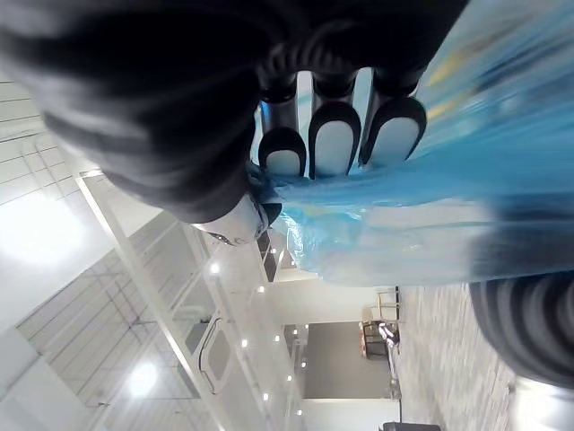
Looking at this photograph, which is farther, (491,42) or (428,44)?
(491,42)

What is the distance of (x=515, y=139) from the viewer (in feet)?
0.366

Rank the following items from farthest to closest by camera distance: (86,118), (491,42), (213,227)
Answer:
(491,42) > (213,227) > (86,118)

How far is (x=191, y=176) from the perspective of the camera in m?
0.061

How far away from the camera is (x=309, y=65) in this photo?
0.065 m

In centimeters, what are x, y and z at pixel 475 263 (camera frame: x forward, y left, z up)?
(10.9, -7.8, -1.6)

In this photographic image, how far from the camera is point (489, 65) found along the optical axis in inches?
5.18

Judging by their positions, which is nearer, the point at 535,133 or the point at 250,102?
the point at 250,102

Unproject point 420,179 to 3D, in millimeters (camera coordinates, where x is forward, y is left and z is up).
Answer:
(94, -48, 16)

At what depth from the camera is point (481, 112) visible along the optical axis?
13.4 cm

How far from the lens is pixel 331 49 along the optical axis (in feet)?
0.199

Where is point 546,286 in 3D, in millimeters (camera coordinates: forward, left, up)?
(132, -132, -31)

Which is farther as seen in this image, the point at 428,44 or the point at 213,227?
the point at 213,227

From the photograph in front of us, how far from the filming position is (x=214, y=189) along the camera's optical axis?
2.73 inches

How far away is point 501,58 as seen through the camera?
12.8 centimetres

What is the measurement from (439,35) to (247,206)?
6.6cm

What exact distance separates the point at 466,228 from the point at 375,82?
0.220 ft

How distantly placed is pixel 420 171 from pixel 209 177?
71 millimetres

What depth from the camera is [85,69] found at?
0.046 meters

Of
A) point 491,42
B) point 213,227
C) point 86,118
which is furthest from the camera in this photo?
point 491,42

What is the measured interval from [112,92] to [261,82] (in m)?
0.033

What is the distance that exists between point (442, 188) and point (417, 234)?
0.083 feet

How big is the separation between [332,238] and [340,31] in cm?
8.0
